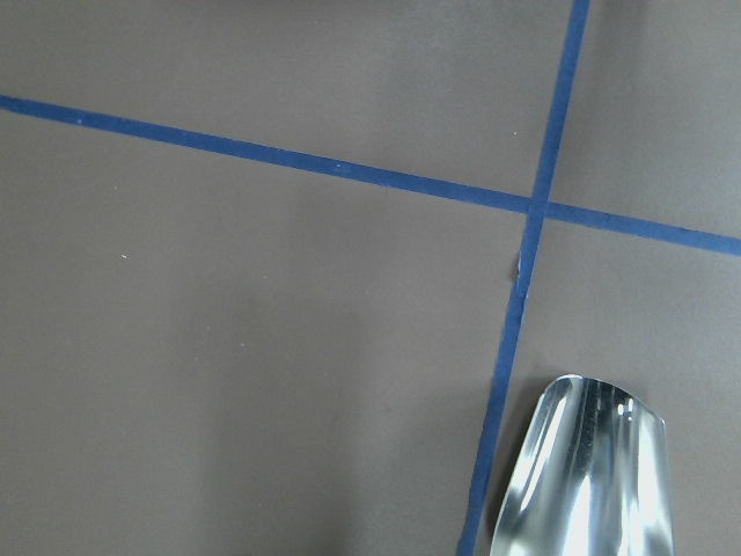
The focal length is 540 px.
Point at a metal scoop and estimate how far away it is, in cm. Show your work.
Position in the image: (585, 475)
Edge pixels: (514, 465), (667, 465)
Span in the image = 667 − 514 = 153 px
Real span ≈ 8.7 cm
Distance = focal length × real span / span in the image = 540 × 8.7 / 153 = 30.7 cm
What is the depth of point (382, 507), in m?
0.324
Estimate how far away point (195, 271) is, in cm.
33.0
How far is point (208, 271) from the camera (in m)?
0.329
